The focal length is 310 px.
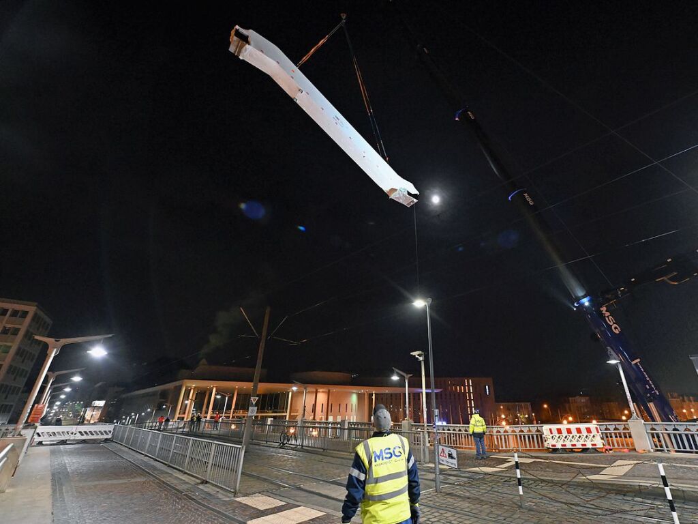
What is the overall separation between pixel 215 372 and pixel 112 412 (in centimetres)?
5965

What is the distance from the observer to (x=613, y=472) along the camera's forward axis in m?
9.03

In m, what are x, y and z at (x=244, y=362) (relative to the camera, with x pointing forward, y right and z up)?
(49.22, -16.75, -16.09)

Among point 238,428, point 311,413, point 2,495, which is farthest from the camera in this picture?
point 311,413

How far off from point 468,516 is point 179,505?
20.9 ft

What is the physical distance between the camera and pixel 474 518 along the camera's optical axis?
241 inches

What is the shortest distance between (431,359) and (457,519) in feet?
14.4

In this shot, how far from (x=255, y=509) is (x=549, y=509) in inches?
250

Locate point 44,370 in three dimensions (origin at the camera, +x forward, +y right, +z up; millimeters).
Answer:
(14133, -13988, -4997)

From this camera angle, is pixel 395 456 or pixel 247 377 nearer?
pixel 395 456

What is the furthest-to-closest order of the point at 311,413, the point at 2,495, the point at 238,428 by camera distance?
1. the point at 311,413
2. the point at 238,428
3. the point at 2,495

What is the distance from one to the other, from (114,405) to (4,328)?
3130cm

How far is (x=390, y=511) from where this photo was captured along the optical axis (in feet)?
10.8

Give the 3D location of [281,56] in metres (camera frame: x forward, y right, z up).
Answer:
(7.52, -1.64, 5.01)

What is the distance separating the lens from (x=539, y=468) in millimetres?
10539

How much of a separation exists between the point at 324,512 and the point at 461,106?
68.8ft

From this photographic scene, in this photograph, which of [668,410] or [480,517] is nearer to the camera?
[480,517]

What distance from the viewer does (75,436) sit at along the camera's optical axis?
22.8m

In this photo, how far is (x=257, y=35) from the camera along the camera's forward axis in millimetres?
7180

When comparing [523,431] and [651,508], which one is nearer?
[651,508]

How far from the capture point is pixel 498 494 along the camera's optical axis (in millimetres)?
7793

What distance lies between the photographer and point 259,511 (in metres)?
6.64

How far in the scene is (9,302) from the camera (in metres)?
59.0
